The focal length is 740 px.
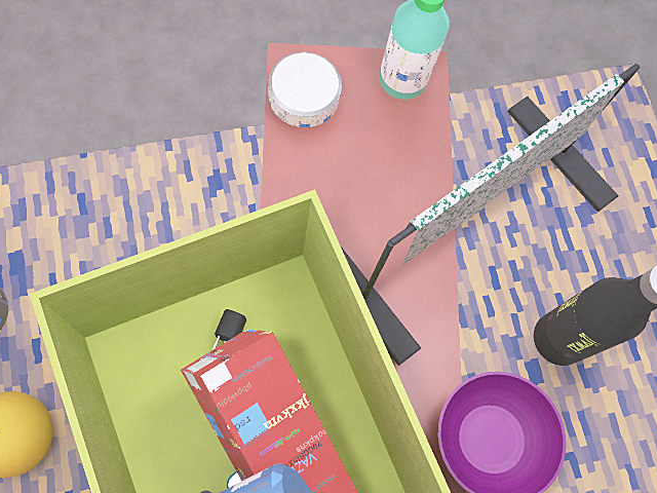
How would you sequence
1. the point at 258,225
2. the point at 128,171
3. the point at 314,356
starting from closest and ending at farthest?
the point at 258,225
the point at 314,356
the point at 128,171

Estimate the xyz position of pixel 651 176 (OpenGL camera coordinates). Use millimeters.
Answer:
(384, 84, -891)

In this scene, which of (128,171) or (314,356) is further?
(128,171)

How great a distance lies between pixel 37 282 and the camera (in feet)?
2.599

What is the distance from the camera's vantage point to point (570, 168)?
0.872m

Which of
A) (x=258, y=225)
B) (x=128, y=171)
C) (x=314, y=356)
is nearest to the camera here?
(x=258, y=225)

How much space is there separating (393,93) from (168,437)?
18.42 inches

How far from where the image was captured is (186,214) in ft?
2.723

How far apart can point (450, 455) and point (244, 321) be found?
249mm

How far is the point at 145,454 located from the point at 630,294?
483mm

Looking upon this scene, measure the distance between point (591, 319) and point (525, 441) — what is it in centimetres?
17.0

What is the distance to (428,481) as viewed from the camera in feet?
2.055

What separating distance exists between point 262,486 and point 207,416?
11.5 centimetres

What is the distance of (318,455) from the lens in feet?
2.083

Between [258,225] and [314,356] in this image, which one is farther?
[314,356]

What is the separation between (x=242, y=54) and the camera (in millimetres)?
1770

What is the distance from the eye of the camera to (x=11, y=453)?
0.673 m

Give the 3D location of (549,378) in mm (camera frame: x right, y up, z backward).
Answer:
(238, -142, -804)

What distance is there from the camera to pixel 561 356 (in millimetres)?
779

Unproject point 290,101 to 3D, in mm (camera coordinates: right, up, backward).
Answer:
(-44, 166, -845)

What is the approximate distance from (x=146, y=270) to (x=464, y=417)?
36.2 centimetres

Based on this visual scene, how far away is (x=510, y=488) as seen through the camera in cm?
74.6
